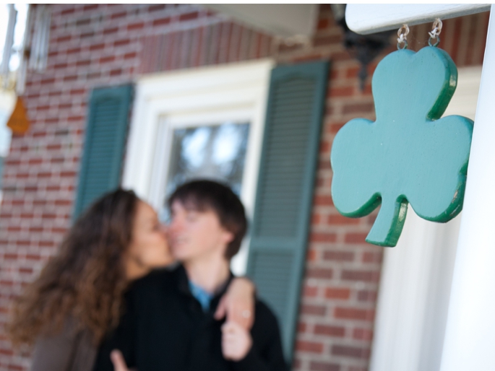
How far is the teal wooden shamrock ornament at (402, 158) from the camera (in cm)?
92.1
